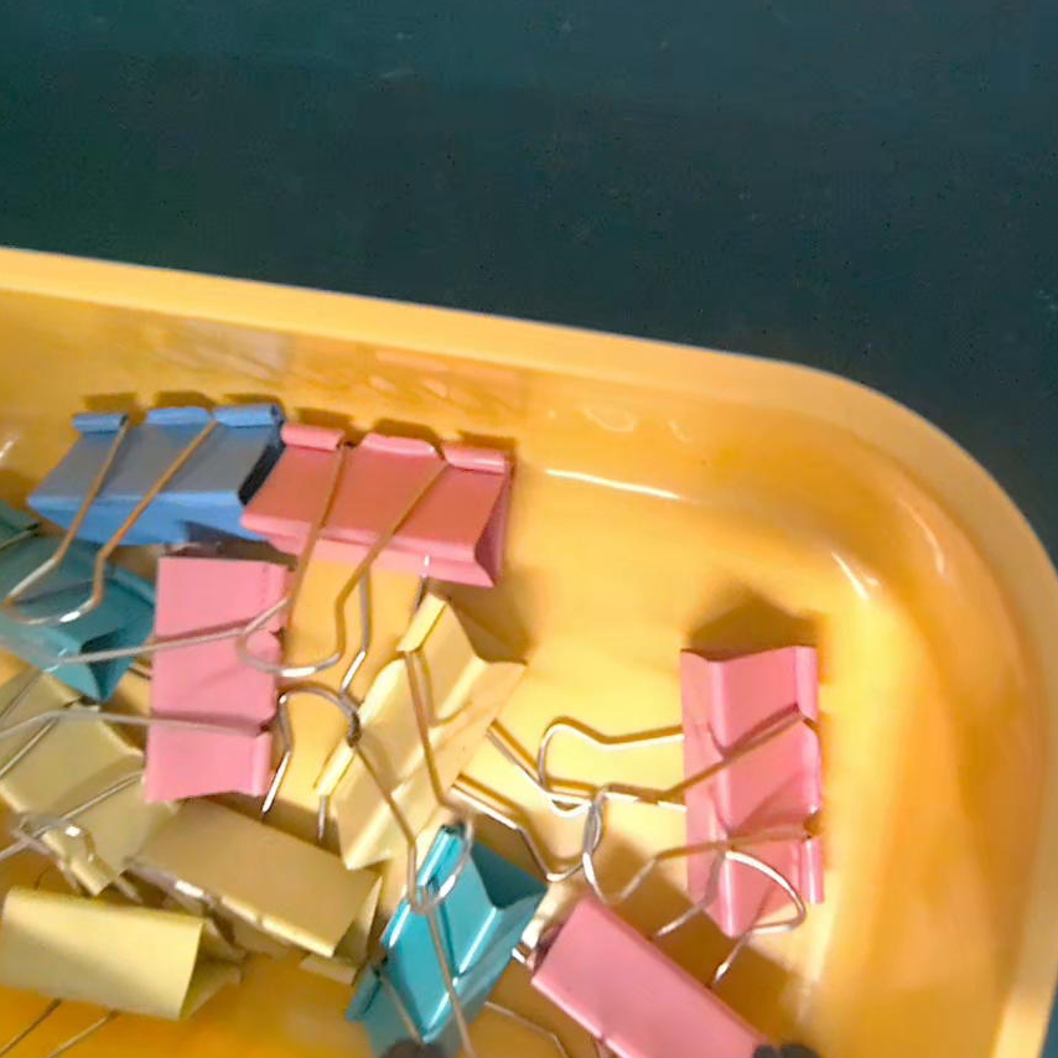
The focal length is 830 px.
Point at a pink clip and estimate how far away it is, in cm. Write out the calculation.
Position in the image: (211, 690)
Edges: (206, 796), (223, 559)
Span in pixels = √((223 - 206)² + (796 - 559)²) = 238 px
Actual span ≈ 5.0 cm
Distance from the camera = focal length × actual span / span in pixels = 830 × 5.0 / 238 = 17.4 cm
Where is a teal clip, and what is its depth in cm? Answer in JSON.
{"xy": [483, 892], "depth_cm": 17.7}
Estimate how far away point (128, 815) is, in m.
0.187
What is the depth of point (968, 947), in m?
0.134
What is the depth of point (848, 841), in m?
0.178
